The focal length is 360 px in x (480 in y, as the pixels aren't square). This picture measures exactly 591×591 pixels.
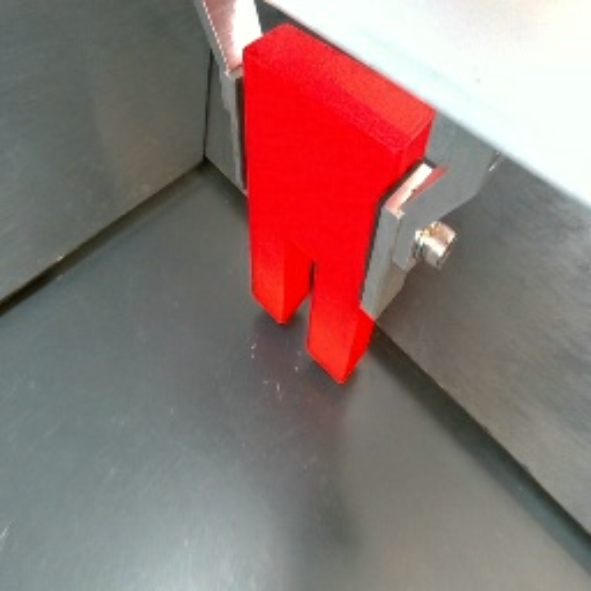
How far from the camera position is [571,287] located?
155 millimetres

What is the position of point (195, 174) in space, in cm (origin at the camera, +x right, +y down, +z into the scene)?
(-6.8, -6.8, 26.3)

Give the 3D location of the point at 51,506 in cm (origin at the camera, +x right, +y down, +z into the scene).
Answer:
(-10.4, 6.9, 15.7)

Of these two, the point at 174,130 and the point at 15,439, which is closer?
the point at 15,439

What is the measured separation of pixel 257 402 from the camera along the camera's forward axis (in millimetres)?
184

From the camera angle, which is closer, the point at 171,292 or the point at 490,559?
the point at 490,559

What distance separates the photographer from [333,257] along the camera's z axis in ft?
0.470

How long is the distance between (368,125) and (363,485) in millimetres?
120

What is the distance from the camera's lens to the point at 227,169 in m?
0.248

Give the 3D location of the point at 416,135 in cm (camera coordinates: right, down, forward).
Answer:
(3.8, -3.7, 10.8)

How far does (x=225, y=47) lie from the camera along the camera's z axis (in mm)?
135

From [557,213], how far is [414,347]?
0.077 metres

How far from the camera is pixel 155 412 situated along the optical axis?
0.180m

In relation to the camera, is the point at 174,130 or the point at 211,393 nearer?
the point at 211,393

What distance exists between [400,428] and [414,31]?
14.4cm

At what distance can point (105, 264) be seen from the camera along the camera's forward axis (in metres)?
0.222

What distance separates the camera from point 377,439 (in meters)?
0.177

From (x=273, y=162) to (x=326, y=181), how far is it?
0.085 feet

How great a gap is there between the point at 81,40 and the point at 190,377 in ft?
0.537

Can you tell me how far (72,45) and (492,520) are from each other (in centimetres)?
29.2

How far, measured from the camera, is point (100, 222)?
0.222m

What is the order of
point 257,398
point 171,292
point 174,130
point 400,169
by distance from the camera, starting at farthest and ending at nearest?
point 174,130
point 171,292
point 257,398
point 400,169

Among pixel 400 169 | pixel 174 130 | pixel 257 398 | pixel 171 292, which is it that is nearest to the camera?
pixel 400 169
